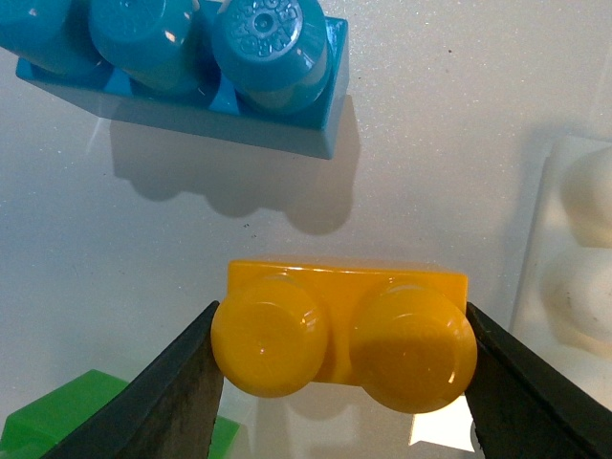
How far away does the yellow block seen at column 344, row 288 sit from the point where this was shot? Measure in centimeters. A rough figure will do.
10
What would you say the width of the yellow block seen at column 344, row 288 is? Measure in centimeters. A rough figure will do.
3
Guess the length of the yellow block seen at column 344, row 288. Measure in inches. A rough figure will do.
2
